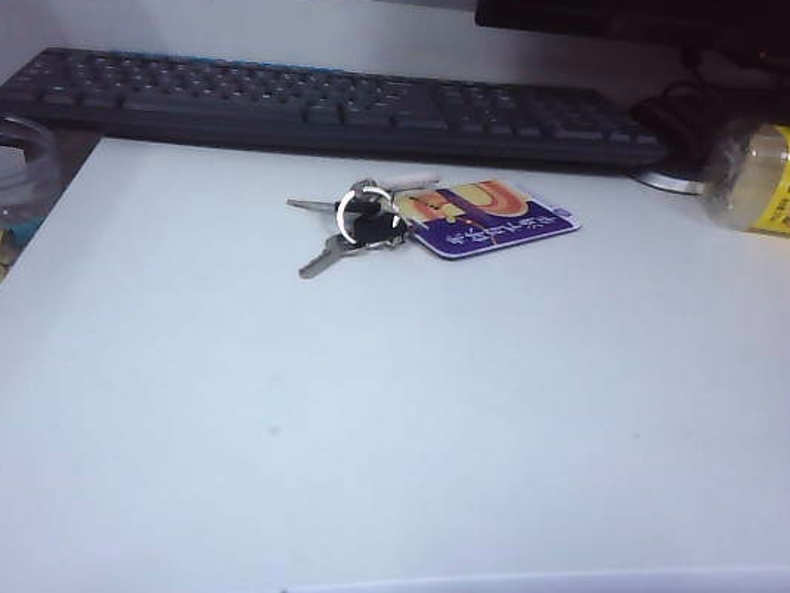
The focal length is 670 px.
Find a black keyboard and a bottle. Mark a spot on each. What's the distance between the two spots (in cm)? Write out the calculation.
Black keyboard: at (163, 98), depth ~ 43.9 cm
Bottle: at (753, 176), depth ~ 40.4 cm
Gap in the image plane ~ 36.8 cm
Depth gap = 43.9 - 40.4 = 3.5 cm
Total distance = sqrt(gap in the image plane**2 + depth gap**2) = sqrt(36.8**2 + 3.5**2) = 37.0 cm
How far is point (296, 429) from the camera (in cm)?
24.0
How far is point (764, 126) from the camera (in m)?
0.409
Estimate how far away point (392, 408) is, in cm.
25.4
